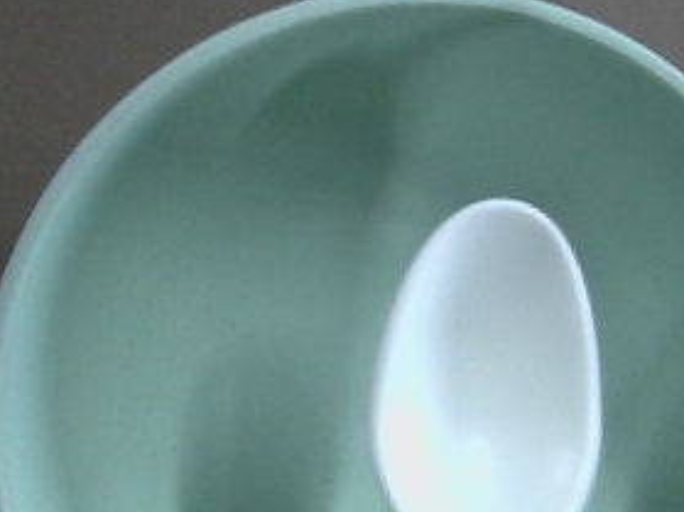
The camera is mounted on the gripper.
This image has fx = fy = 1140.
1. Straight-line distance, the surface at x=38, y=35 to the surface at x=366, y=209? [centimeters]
7.1 centimeters.
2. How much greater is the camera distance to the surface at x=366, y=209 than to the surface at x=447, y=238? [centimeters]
4.4 centimeters.
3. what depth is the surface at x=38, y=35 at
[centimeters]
22.3 centimeters.
